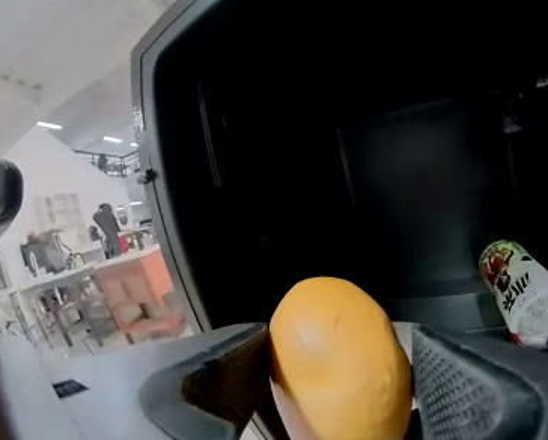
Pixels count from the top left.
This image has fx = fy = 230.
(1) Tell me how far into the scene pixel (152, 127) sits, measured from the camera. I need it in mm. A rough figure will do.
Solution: 159 millimetres
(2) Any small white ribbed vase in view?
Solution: no
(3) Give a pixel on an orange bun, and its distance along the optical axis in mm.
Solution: (336, 372), 86 millimetres
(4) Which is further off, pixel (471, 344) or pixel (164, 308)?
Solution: pixel (164, 308)
